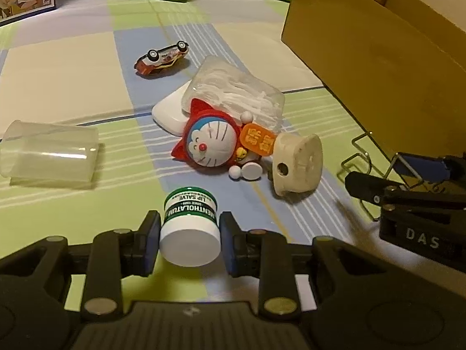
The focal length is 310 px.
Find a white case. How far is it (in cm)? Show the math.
Location: (168, 115)
Endpoints: (152, 108), (182, 109)
Span in pixels = sqrt((182 - 152)^2 + (109 - 108)^2) = 30 px
Actual span: about 2.8 cm
Distance from the camera = focal length * actual span / span in pixels = 310 * 2.8 / 30 = 28.9 cm
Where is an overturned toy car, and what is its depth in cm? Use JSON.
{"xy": [162, 59], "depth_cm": 30.9}
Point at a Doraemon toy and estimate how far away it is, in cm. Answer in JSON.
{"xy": [211, 142], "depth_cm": 22.0}
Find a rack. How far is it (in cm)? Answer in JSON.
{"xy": [361, 154], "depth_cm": 27.6}
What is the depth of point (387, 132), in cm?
27.1
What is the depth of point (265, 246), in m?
0.09
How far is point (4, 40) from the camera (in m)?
0.35
